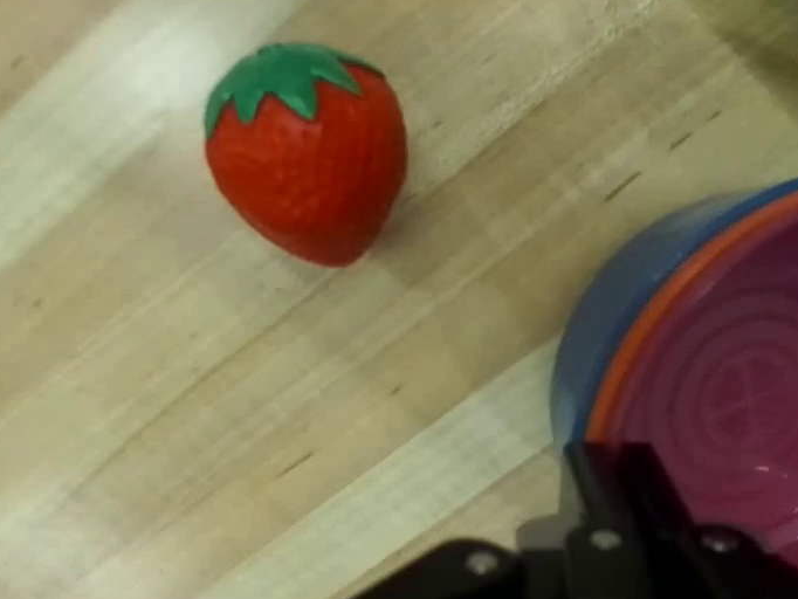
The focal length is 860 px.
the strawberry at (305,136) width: 4.4 centimeters
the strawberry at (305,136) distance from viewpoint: 17.7 centimeters
